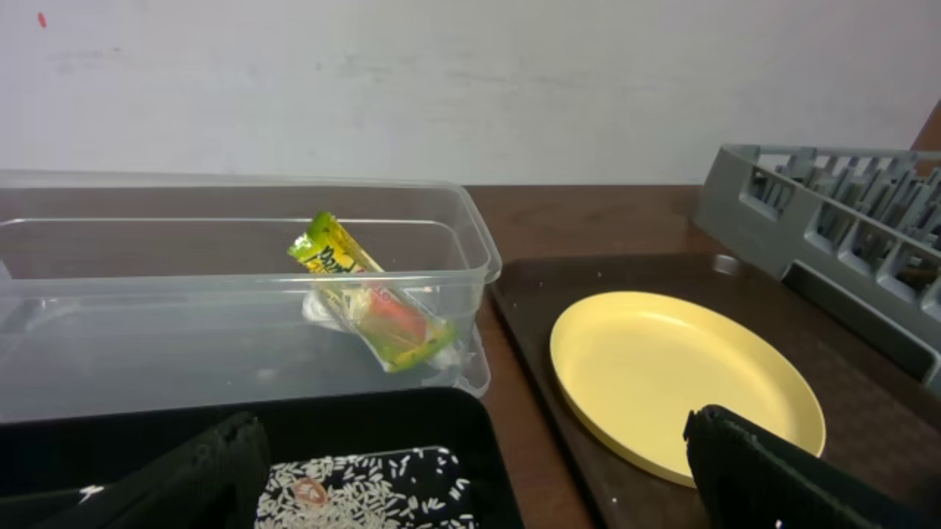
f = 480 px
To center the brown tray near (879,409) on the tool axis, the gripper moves 30.2 centimetres right and 17.9 centimetres down.
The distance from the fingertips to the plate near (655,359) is 31.0 centimetres.
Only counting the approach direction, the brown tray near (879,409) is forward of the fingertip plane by 19.9 centimetres.
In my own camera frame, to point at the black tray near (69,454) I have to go down.
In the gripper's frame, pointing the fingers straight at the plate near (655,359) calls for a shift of 14.0 centimetres right and 15.5 centimetres down.
